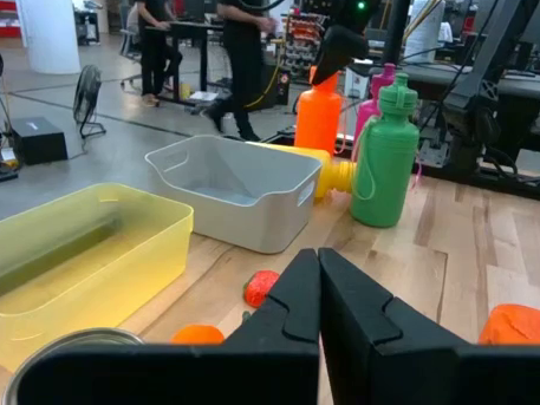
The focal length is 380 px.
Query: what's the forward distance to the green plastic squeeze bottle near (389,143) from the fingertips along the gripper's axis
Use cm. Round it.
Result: 37 centimeters
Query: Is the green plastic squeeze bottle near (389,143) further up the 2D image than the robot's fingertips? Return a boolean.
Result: true
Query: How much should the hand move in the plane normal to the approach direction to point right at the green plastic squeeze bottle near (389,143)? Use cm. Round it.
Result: right 12 centimeters / down 4 centimeters
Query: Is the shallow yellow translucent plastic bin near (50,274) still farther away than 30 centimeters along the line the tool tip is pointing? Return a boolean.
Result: false
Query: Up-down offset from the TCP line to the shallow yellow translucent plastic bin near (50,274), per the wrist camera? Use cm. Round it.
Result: down 14 centimeters
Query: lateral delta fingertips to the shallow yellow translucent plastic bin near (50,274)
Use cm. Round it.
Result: left 23 centimeters
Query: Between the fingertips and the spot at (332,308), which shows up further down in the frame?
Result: the spot at (332,308)
